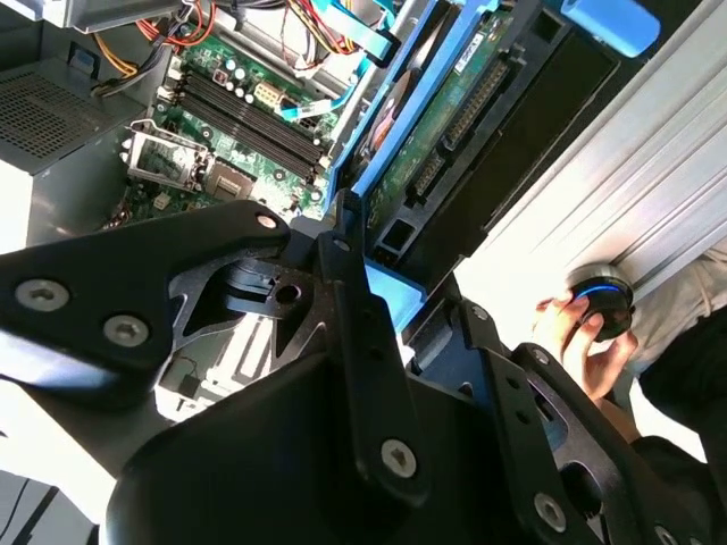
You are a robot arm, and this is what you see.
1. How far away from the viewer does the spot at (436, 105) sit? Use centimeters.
12.8 centimeters
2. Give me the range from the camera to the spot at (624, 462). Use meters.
0.092 meters
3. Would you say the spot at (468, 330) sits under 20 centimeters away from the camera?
Yes
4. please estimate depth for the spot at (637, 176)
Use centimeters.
40.3 centimeters
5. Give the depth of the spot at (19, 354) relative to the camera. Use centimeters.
6.0 centimeters
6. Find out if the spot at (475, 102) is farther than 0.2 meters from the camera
No
